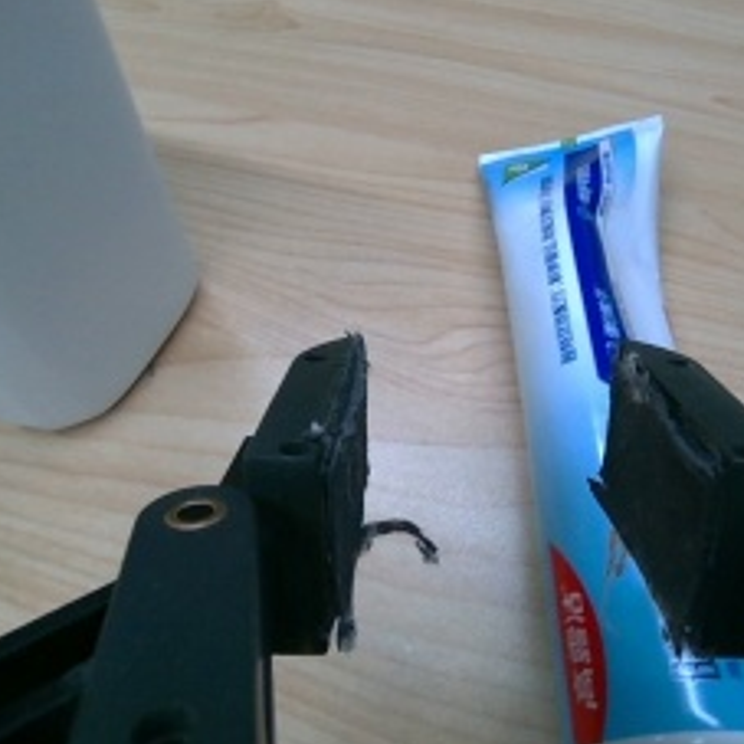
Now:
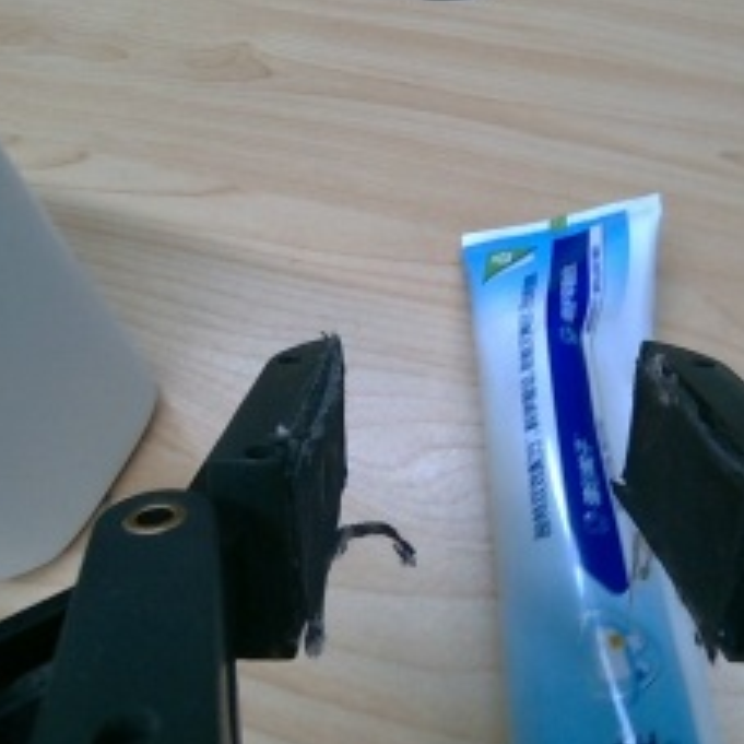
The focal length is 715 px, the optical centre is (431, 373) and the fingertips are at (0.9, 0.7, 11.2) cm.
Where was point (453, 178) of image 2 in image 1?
[469, 113]
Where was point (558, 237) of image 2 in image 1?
[570, 152]
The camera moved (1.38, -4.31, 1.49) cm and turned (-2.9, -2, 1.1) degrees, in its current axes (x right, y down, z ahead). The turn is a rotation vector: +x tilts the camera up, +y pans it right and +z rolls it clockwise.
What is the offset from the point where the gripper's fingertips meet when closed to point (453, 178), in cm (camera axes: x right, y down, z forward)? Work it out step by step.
Same point in image 1: (469, 113)
Lens distortion: small
Without the rotation = (469, 113) rotated by (2.9, 2, -1.1) degrees = (490, 70)
Disparity in y = 70 - 178 = -108 px
Pixels from centre = 70 - 373 = -303 px
Depth = (focal length · move down - pixels from centre · move ahead) / disparity = (715 · (-4.31) - (-303) · 1.49) / (-108) = (-3081.65 - (-451.47)) / (-108) = -2630.18 / (-108) = 24.4 cm
Right of the camera = (x - centre x) · depth / focal length = (453 - 431) · 24.4 / 715 = 0.8 cm
Down from the camera = (y - centre y) · depth / focal length = (178 - 373) · 24.4 / 715 = -6.7 cm
Offset = (right, down, depth) - fingertips = (0.8, -6.7, 24.4) - (0.9, 0.7, 11.2) = (-0.1, -7.4, 13.2) cm
Is that point where the fingertips would close? no
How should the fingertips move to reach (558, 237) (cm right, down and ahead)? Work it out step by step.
Same point in image 1: (570, 152)
Lens distortion: small
Without the rotation = (570, 152) rotated by (2.9, 2, -1.1) degrees = (594, 107)
Disparity in y = 107 - 237 = -130 px
Pixels from centre = 107 - 373 = -266 px
Depth = (focal length · move down - pixels from centre · move ahead) / disparity = (715 · (-4.31) - (-266) · 1.49) / (-130) = (-3081.65 - (-396.34)) / (-130) = -2685.31 / (-130) = 20.7 cm
Right of the camera = (x - centre x) · depth / focal length = (558 - 431) · 20.7 / 715 = 3.7 cm
Down from the camera = (y - centre y) · depth / focal length = (237 - 373) · 20.7 / 715 = -3.9 cm
Offset = (right, down, depth) - fingertips = (3.7, -3.9, 20.7) - (0.9, 0.7, 11.2) = (2.8, -4.6, 9.5) cm
Is that point where the fingertips would close? no
